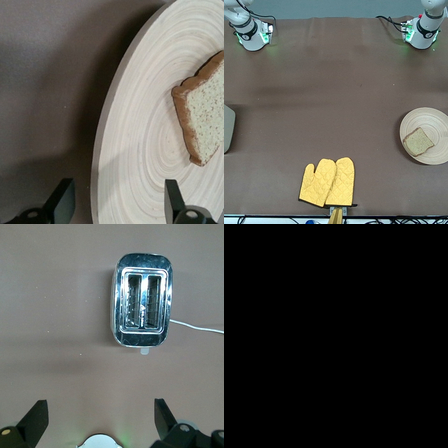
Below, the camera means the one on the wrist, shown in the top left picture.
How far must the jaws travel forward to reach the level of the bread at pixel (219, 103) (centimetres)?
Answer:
Roughly 15.2 centimetres.
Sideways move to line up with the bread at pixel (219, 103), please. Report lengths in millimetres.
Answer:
115 millimetres to the right.
